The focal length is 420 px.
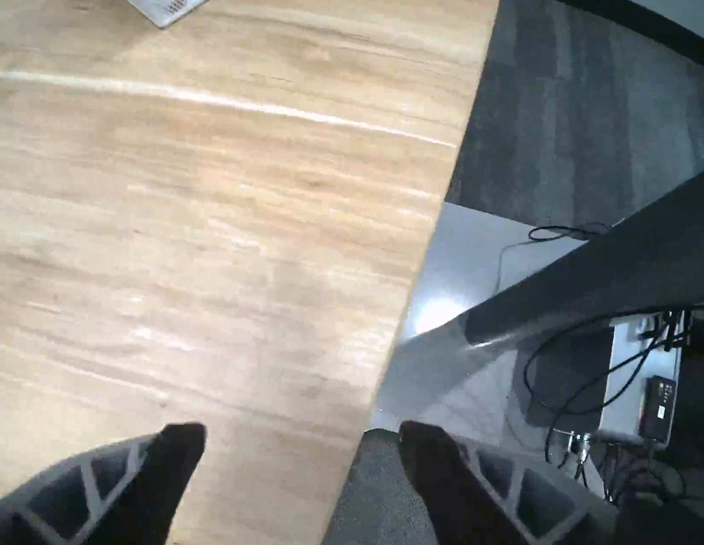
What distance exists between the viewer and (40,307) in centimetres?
22.7

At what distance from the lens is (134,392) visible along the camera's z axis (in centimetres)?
21.9

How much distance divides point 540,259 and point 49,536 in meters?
1.06

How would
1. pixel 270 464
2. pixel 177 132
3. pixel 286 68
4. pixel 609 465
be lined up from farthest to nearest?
pixel 609 465
pixel 286 68
pixel 177 132
pixel 270 464

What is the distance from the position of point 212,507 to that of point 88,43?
0.34 meters

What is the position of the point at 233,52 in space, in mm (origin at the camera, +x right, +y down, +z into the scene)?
(-82, -158, 290)

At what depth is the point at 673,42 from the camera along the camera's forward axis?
4.530ft

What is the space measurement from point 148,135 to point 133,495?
24.8cm

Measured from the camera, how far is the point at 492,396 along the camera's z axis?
89.4cm

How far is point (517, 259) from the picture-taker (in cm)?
99.1

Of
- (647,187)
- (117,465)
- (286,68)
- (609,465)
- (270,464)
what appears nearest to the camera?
(117,465)

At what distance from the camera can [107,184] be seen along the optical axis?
0.25 m

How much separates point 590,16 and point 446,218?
1.05 meters

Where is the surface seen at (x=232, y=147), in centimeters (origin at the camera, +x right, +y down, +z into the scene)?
(-7.6, -8.3, 26.8)

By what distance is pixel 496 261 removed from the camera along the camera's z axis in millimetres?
985

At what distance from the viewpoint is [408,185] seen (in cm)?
27.0

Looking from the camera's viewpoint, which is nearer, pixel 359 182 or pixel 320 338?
pixel 320 338

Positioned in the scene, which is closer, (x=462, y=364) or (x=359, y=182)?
(x=359, y=182)

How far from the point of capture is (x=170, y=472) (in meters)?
0.10

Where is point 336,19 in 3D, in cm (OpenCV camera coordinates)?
(-0.9, -18.6, 30.5)

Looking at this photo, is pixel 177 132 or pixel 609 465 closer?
pixel 177 132

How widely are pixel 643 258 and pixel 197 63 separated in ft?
1.48

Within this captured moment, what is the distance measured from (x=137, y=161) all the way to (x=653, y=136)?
1494 mm
